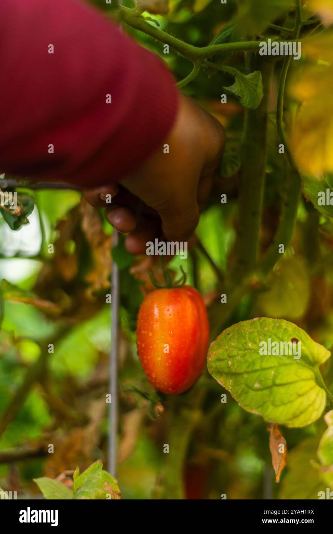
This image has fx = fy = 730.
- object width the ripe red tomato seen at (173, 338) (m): 0.04
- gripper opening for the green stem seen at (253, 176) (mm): 15
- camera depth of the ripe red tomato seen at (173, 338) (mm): 444
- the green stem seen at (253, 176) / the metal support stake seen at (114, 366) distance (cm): 15
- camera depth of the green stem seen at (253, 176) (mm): 463
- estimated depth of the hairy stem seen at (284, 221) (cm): 47
